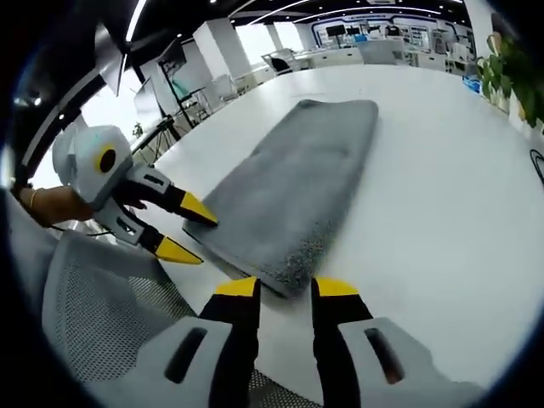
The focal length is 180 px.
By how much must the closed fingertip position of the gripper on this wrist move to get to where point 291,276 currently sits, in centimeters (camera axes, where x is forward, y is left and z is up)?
(0.2, 0.3, -0.5)

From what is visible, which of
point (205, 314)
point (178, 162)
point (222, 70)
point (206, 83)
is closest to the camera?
point (205, 314)

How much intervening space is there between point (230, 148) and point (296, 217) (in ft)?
0.908

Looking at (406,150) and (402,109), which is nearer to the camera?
(406,150)

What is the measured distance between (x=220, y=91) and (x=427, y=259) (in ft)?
12.103

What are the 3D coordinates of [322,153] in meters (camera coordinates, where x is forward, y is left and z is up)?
(0.224, -0.054, 0.058)

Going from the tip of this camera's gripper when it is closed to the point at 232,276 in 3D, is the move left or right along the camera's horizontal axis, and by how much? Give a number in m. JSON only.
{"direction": "left", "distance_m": 0.061}

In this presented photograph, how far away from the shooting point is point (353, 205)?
0.176 meters

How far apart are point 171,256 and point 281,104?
49.9cm

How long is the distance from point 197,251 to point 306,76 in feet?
2.906

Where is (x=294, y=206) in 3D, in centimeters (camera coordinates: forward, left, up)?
(17.8, -1.3, -0.8)

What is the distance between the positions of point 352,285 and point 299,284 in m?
0.043

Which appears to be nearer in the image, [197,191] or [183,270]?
[183,270]

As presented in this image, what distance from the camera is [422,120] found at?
0.233 m

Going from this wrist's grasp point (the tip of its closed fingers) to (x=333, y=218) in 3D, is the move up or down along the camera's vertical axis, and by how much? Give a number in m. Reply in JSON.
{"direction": "up", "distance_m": 0.037}

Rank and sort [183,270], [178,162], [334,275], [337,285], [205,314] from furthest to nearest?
[178,162]
[183,270]
[334,275]
[337,285]
[205,314]

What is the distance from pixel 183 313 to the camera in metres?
0.148

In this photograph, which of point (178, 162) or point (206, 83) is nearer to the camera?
point (178, 162)

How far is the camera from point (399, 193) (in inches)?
6.45

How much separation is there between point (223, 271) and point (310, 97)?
0.495 meters

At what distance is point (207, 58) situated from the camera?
3179mm

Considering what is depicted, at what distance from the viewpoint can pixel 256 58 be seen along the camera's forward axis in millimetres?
4001

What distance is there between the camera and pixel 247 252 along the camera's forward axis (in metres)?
0.159

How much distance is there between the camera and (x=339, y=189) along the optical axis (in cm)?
17.5

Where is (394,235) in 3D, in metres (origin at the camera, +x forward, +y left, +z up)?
(0.138, -0.103, -0.033)

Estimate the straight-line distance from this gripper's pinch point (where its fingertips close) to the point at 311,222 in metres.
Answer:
0.048

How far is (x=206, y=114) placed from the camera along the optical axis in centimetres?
273.3
